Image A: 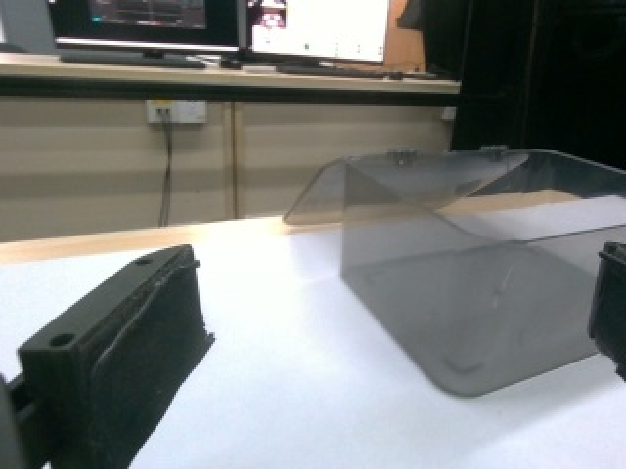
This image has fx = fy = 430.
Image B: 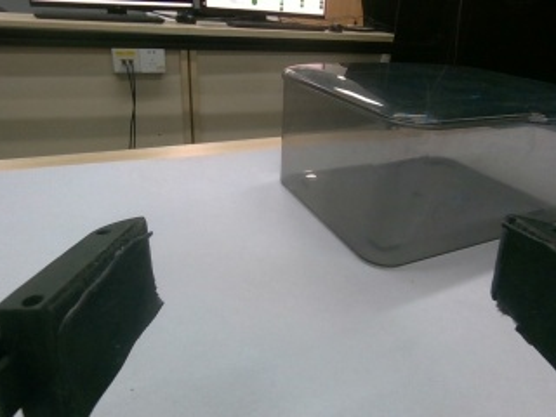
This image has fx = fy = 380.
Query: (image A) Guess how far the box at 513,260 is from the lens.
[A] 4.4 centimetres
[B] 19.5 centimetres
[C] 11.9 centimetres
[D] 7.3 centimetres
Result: [B]
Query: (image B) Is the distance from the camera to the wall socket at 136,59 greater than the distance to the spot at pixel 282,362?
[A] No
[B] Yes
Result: [B]
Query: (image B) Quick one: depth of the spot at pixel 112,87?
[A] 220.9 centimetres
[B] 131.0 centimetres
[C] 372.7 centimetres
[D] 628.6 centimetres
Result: [B]
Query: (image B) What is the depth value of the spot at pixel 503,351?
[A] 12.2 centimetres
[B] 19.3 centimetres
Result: [B]
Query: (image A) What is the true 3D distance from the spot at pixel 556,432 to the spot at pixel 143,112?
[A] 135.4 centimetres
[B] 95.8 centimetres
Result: [A]
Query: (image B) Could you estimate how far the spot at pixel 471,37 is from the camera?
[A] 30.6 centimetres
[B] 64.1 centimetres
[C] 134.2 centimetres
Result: [C]
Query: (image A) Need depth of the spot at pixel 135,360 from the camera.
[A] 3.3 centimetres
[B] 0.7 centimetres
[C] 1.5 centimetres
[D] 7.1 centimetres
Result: [D]
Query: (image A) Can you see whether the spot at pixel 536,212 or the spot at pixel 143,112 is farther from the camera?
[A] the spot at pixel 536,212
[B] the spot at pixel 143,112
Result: [B]
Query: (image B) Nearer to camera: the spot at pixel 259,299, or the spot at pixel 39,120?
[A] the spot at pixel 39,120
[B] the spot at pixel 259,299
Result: [B]
